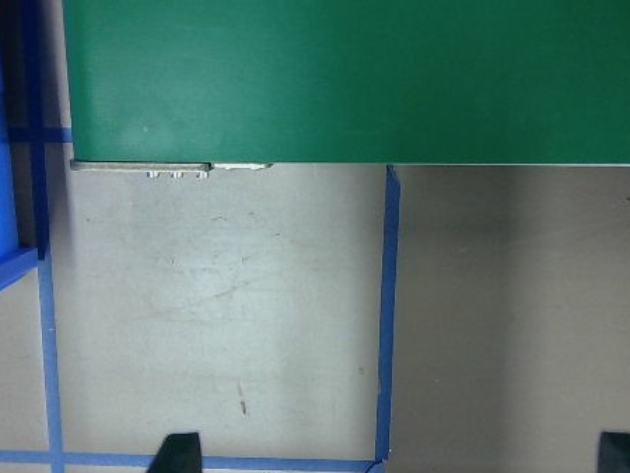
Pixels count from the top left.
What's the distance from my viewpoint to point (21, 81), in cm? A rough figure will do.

45 centimetres

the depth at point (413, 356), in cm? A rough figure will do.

48 centimetres

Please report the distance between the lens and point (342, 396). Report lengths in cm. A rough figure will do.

49 centimetres

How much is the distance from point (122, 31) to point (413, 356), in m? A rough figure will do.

0.29 metres

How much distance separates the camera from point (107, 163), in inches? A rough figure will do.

15 inches

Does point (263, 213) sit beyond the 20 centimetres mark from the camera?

yes

